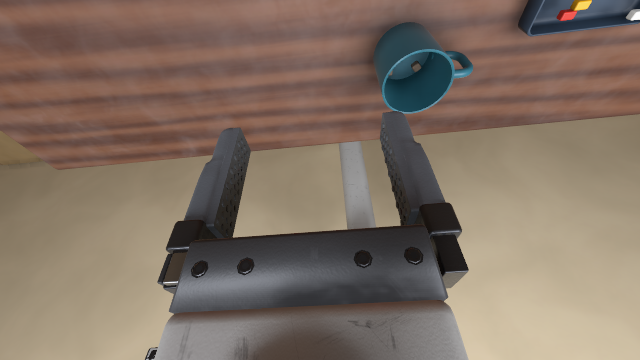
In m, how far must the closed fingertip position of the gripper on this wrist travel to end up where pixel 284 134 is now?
0.39

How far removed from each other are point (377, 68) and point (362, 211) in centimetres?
51.5

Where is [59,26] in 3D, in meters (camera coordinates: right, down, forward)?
(-0.355, -0.209, 0.342)

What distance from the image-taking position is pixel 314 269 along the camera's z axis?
65mm

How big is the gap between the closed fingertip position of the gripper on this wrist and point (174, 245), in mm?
78

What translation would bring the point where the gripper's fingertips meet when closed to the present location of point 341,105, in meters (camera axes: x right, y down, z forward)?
(0.043, -0.110, 0.323)

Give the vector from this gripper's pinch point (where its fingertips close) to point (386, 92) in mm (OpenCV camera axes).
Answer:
(102, -104, 240)

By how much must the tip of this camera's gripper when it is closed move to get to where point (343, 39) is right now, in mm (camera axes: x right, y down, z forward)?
(38, -180, 235)

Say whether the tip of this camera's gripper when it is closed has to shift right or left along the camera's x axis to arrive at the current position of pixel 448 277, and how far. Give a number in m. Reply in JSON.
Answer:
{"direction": "right", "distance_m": 0.042}

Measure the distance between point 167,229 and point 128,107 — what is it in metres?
1.02

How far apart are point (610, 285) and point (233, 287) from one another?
1429mm

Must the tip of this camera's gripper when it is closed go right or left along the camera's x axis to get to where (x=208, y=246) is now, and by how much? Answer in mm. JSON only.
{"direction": "left", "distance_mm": 28}

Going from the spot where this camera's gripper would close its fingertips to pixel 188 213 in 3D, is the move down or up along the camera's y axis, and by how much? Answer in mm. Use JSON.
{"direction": "down", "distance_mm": 37}

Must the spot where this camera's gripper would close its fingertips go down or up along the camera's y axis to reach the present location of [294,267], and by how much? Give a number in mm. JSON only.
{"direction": "down", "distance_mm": 47}

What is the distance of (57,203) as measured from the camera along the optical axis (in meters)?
1.48

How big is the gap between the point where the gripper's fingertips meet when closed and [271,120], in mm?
367

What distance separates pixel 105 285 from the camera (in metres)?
1.13

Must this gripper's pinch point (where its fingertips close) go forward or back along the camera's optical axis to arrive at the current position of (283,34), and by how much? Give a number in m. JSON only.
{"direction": "forward", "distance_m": 0.228}

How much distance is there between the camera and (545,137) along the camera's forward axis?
54.60 inches

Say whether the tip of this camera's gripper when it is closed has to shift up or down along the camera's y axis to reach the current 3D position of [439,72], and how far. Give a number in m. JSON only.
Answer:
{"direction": "up", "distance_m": 0.125}
